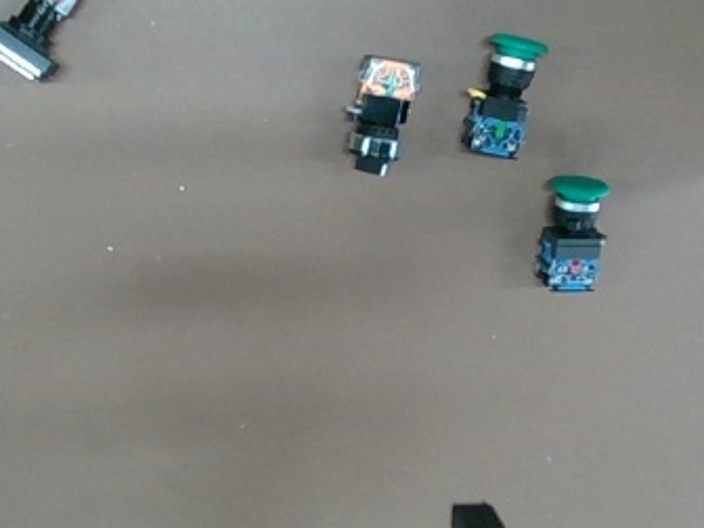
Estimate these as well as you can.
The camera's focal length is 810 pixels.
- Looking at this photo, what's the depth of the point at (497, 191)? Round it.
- roughly 23 in
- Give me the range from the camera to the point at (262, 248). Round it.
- roughly 23 in
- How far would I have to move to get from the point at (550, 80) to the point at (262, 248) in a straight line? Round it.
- roughly 9 in
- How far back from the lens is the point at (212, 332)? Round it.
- roughly 23 in
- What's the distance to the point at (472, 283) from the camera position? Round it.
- roughly 24 in
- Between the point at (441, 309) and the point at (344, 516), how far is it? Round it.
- roughly 8 in
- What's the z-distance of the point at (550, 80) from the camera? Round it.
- roughly 23 in
